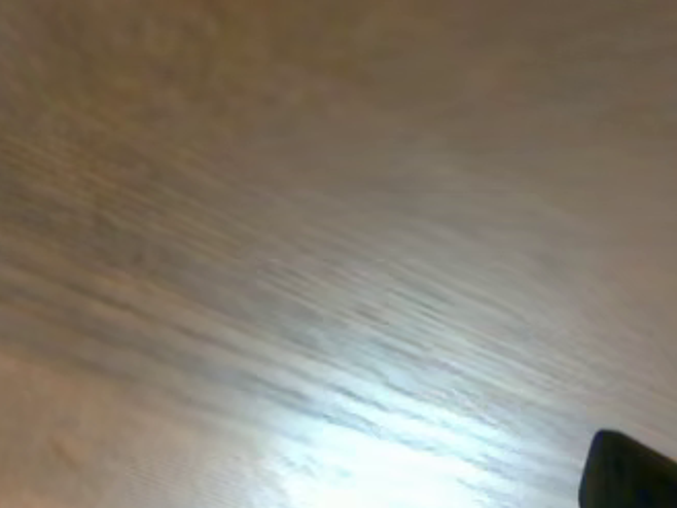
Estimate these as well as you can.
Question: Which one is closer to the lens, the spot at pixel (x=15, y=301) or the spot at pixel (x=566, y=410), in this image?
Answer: The spot at pixel (x=15, y=301)

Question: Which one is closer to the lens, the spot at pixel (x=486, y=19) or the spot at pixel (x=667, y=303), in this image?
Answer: The spot at pixel (x=486, y=19)

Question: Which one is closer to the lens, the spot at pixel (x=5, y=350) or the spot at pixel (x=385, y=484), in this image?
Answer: The spot at pixel (x=5, y=350)

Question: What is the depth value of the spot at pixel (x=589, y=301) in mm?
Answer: 168 millimetres

